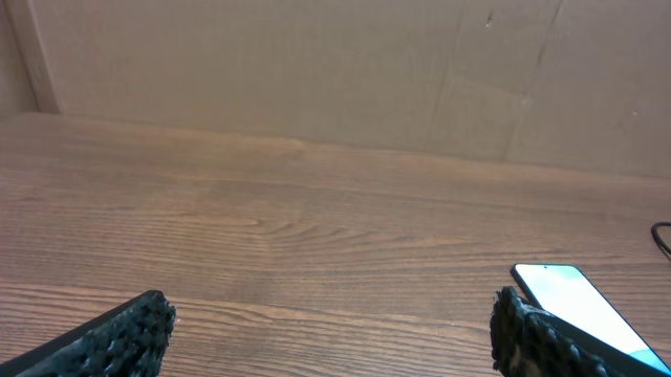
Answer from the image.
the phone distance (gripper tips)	34.0cm.
